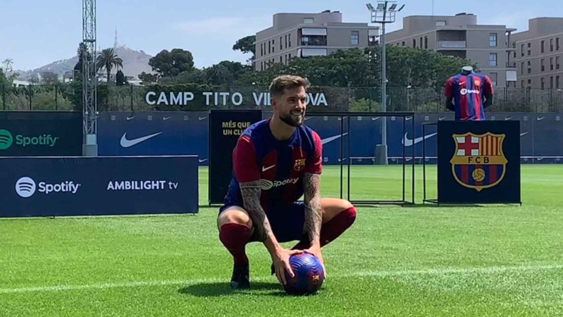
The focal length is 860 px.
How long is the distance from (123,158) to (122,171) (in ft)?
0.81

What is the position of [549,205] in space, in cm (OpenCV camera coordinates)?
(518, 91, 1666)

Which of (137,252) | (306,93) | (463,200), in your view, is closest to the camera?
(306,93)

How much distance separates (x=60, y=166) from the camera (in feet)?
46.0

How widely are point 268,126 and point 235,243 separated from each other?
940mm

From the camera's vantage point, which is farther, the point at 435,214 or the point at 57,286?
the point at 435,214

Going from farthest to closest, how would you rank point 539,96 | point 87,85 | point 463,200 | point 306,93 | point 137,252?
point 539,96
point 87,85
point 463,200
point 137,252
point 306,93

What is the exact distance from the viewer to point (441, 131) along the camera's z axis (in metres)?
16.8

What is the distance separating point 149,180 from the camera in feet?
47.5

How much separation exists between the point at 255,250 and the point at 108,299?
330 centimetres

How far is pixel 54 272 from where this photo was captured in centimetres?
803

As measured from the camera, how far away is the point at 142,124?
51.8 meters

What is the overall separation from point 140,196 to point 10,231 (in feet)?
9.40

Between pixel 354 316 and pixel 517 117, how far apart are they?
52364mm

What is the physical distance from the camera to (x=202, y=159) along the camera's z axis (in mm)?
50750

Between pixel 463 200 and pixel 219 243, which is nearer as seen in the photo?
pixel 219 243

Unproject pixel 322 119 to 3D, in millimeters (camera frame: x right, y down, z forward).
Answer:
(2531, -2409, 53219)

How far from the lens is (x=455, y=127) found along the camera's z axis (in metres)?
16.9

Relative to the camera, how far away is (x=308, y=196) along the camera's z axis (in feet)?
22.4

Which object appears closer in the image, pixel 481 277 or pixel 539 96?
pixel 481 277

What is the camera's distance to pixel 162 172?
14.5 meters

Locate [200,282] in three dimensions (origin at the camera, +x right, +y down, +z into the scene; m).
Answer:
(-0.69, 1.06, 7.34)

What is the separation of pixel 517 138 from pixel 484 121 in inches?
27.7
